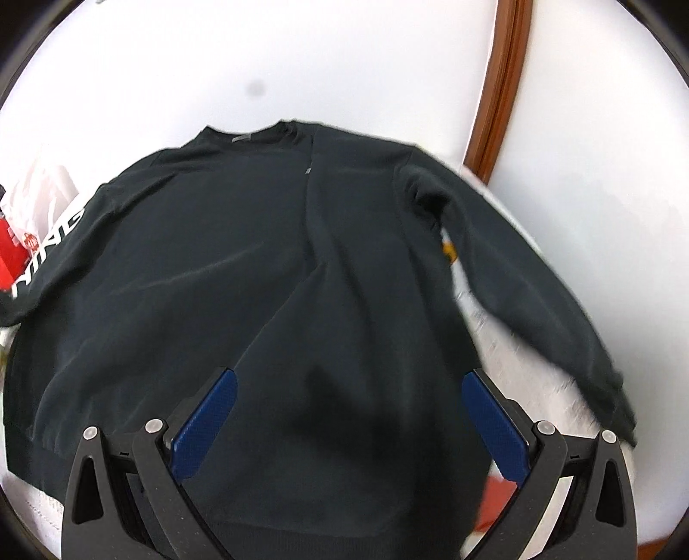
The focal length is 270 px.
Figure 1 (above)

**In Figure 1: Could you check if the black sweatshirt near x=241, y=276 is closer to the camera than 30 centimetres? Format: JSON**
{"answer": true}

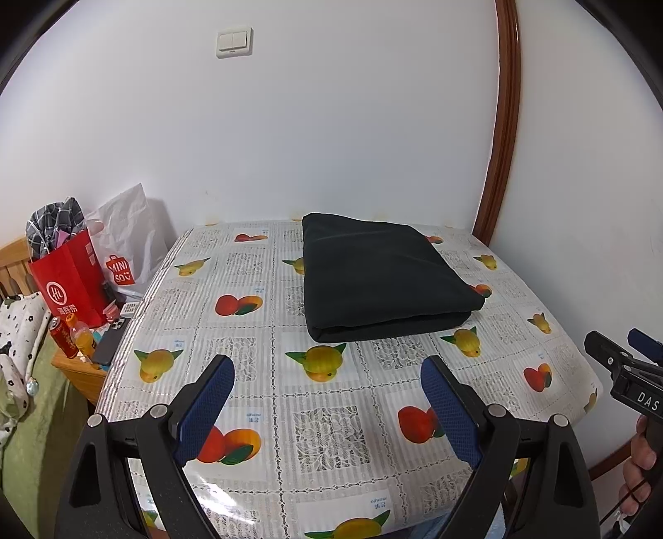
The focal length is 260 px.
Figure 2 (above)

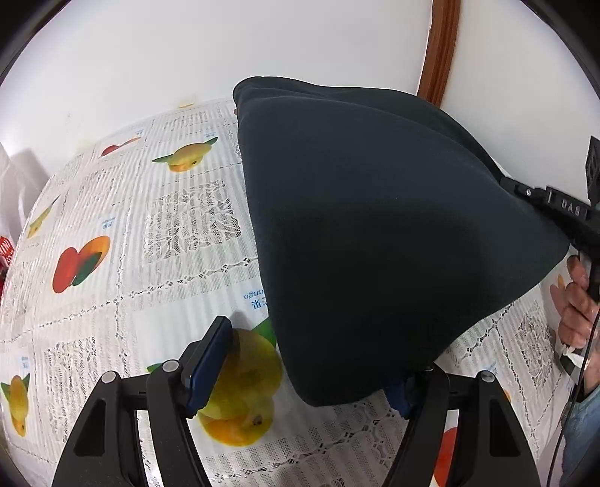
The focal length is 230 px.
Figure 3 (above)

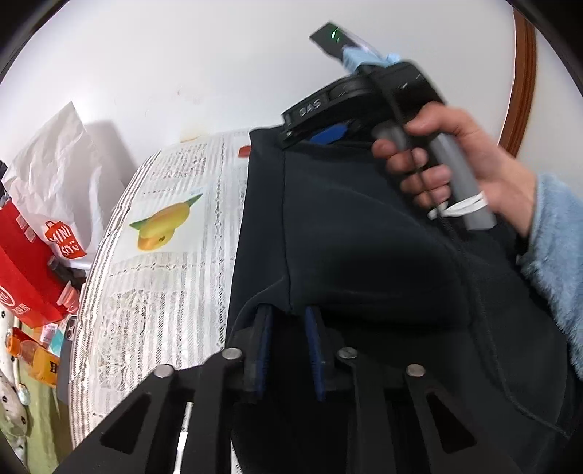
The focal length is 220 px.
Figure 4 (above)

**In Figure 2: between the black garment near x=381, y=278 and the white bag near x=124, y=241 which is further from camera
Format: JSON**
{"answer": "white bag"}

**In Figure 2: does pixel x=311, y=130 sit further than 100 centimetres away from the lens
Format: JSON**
{"answer": false}

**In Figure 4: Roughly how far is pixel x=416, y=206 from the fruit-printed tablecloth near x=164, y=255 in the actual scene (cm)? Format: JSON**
{"answer_cm": 23.0}

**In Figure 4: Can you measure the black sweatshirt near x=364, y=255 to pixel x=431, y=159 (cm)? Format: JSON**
{"answer_cm": 10.4}

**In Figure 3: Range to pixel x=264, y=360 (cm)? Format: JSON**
{"answer_cm": 11.0}

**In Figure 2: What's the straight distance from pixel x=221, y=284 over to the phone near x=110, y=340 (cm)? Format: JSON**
{"answer_cm": 32.6}

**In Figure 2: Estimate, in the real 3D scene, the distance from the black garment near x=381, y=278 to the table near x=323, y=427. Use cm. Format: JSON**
{"answer_cm": 22.4}

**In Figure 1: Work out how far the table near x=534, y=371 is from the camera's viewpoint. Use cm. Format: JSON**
{"answer_cm": 19.1}

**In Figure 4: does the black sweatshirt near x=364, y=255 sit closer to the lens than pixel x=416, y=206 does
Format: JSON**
{"answer": true}

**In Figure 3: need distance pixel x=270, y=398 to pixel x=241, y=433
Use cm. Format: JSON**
{"answer_cm": 2.5}

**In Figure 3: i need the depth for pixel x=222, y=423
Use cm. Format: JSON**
{"answer_cm": 8.8}

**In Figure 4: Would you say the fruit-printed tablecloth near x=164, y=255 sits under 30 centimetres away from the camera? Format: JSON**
{"answer": true}

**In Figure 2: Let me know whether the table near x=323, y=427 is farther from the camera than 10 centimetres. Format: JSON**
{"answer": true}

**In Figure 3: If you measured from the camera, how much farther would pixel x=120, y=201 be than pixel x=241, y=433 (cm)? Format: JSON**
{"answer_cm": 9.2}

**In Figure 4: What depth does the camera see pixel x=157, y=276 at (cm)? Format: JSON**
{"answer_cm": 15.3}

